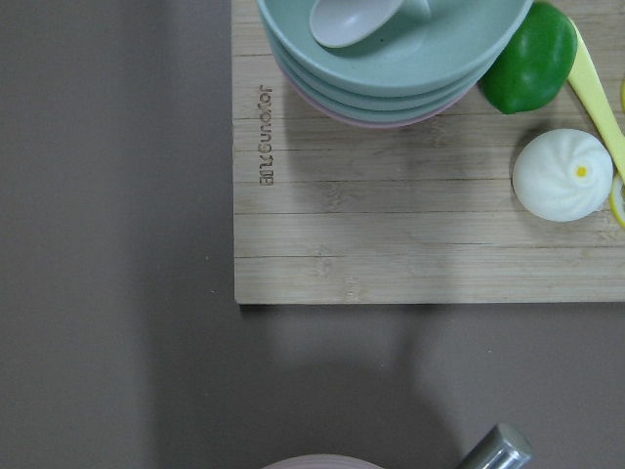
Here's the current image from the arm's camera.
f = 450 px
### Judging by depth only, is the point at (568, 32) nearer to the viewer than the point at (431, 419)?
yes

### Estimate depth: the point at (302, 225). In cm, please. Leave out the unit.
31.7

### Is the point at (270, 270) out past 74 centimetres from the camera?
no

